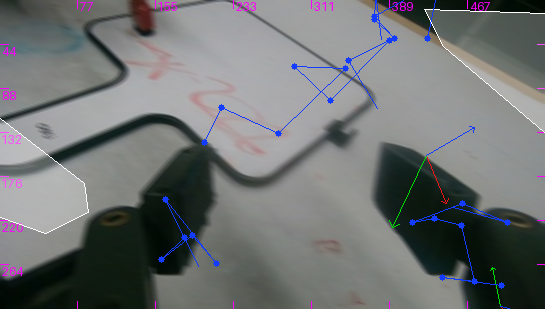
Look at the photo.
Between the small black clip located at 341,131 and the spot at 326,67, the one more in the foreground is the small black clip located at 341,131.
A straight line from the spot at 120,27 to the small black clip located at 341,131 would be 20.0 centimetres long.
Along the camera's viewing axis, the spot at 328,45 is 29.8 centimetres out.
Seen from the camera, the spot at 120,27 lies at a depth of 23.1 centimetres.
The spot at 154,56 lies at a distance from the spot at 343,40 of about 20.5 centimetres.
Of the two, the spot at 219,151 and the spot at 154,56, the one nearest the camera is the spot at 219,151.
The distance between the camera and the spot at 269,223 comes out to 15.0 centimetres.
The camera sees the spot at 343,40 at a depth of 31.5 centimetres.
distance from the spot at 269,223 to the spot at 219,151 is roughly 5.3 centimetres
